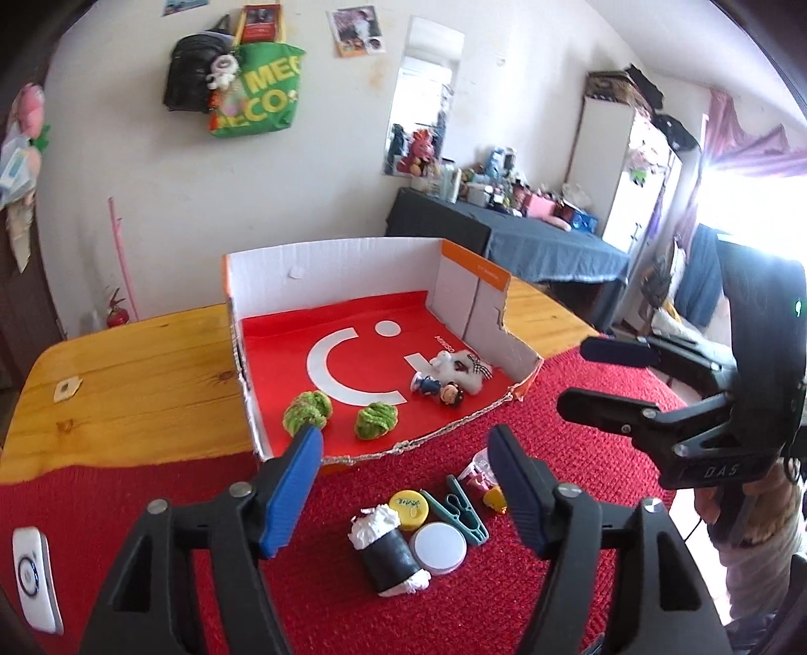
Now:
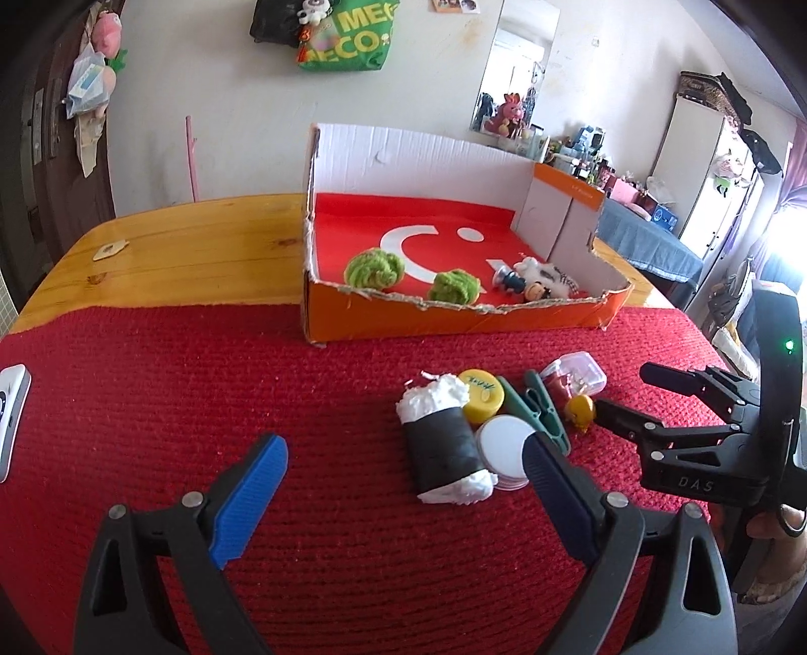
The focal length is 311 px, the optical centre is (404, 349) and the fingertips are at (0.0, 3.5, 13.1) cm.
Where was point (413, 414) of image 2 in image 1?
[361, 544]
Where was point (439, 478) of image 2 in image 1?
[391, 582]
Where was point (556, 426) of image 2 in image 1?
[474, 521]
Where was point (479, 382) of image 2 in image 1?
[407, 501]
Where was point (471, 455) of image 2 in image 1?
[409, 563]
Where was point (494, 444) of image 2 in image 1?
[425, 548]
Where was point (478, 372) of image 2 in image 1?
[405, 493]
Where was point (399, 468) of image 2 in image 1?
[362, 578]
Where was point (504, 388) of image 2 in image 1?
[428, 501]
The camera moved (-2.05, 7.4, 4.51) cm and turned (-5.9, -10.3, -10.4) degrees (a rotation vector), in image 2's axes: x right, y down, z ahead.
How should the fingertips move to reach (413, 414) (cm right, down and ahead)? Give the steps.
In image 1: (361, 544)
Lens distortion: too large to triangulate
Depth ≈ 14.4 cm
Right of the camera = (x − centre x) × depth / focal length = (413 − 404) × 14.4 / 311 = 0.4 cm
Down from the camera = (y − centre y) × depth / focal length = (414 − 349) × 14.4 / 311 = 3.0 cm
From the fingertips = (right, down, depth) − fingertips = (0.4, 3.0, 14.4) − (0.0, 3.5, 13.1) = (0.4, -0.5, 1.3) cm
Would the fingertips close on that exact spot? maybe
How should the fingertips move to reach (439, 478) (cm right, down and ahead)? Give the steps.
In image 1: (391, 582)
Lens distortion: too large to triangulate
Depth ≈ 12.5 cm
Right of the camera ≈ 1.5 cm
Down from the camera ≈ 5.6 cm
From the fingertips = (right, down, depth) − fingertips = (1.5, 5.6, 12.5) − (0.0, 3.5, 13.1) = (1.5, 2.1, -0.6) cm
Would the fingertips close on that exact spot? no
